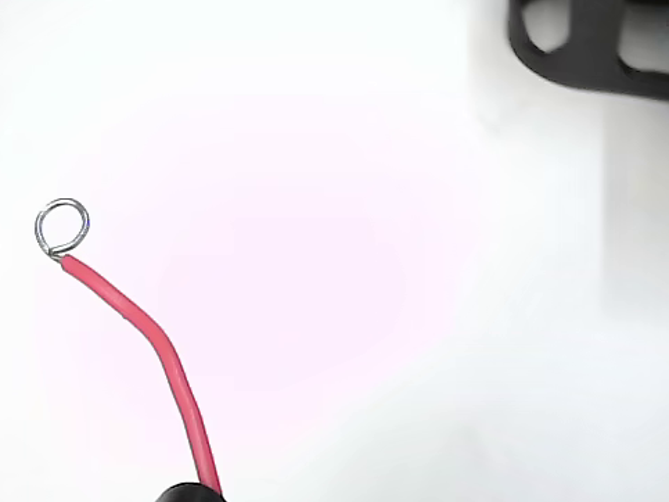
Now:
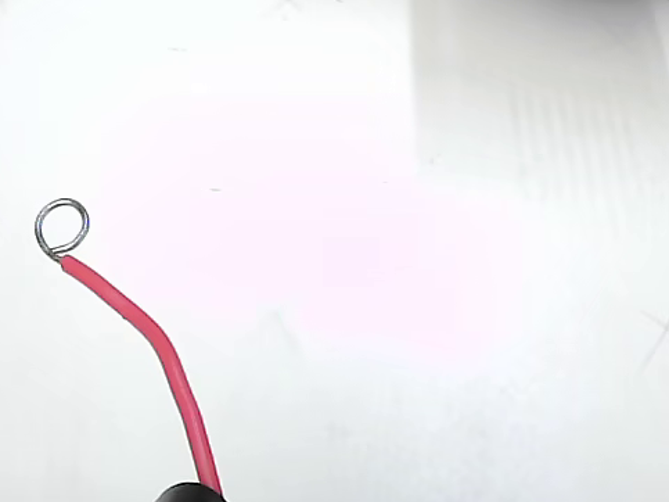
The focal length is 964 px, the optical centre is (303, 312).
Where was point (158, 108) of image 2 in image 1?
[376, 235]
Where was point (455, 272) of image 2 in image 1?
[636, 397]
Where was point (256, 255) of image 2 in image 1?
[463, 379]
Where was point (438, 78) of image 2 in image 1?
[629, 210]
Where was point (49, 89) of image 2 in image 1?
[272, 210]
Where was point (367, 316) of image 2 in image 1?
[558, 437]
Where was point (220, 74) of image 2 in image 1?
[433, 203]
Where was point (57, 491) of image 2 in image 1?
out of view
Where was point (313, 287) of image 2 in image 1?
[512, 409]
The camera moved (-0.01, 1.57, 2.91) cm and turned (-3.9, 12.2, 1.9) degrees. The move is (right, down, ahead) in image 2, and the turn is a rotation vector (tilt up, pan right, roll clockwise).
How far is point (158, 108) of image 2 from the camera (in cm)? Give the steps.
Match in image 1: (376, 235)
Lens distortion: too large to triangulate
Depth by eye ≈ 28.5 cm
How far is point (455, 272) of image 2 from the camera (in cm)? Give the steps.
Match in image 1: (636, 397)
Lens distortion: too large to triangulate
Depth by eye ≈ 26.6 cm
